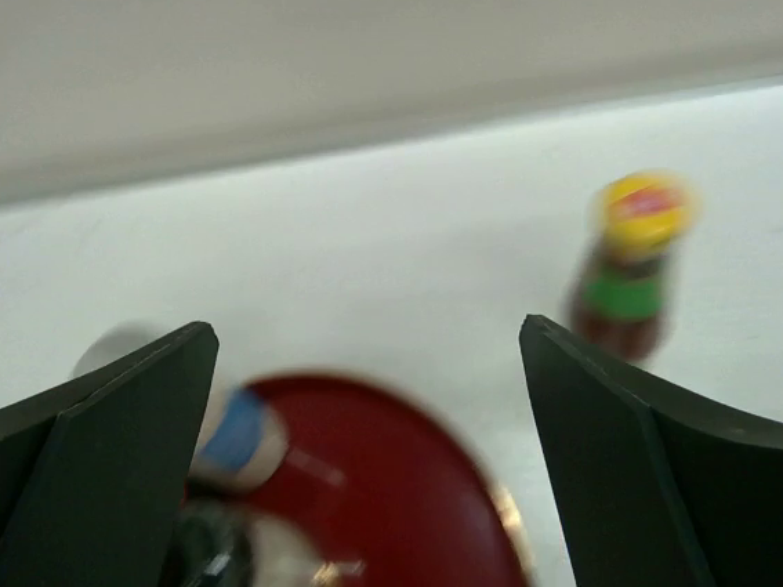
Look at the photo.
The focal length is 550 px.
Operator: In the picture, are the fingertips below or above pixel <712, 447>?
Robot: above
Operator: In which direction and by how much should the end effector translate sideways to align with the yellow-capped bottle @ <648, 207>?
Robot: right by 11.0 cm
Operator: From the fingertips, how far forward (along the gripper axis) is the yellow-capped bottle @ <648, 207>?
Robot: approximately 7.1 cm
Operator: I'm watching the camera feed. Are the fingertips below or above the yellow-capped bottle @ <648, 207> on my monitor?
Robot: below
